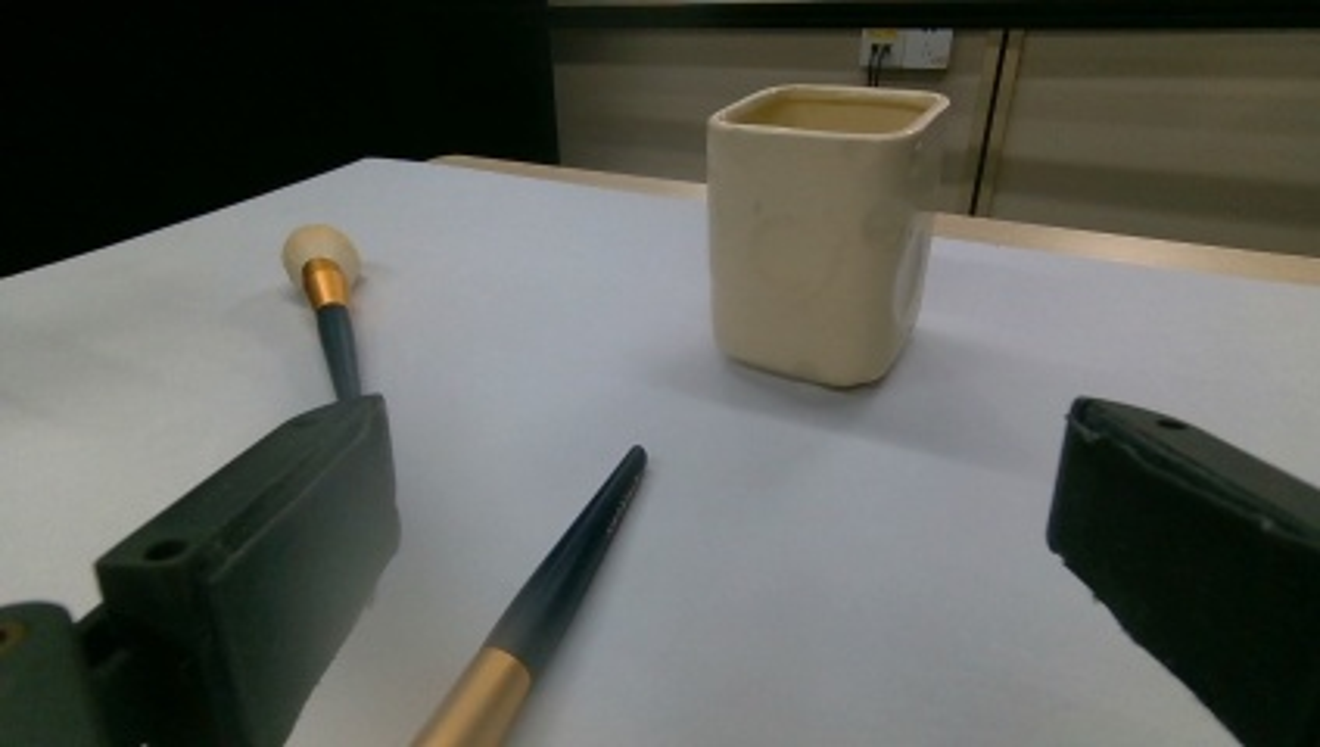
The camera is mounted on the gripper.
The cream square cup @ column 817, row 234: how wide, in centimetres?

8.9 centimetres

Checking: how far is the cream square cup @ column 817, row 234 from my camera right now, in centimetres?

25.4 centimetres

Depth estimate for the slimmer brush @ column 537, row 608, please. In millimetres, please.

191 millimetres

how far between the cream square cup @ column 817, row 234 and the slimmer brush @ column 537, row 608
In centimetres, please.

16.4 centimetres

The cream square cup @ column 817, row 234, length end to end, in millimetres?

133 millimetres

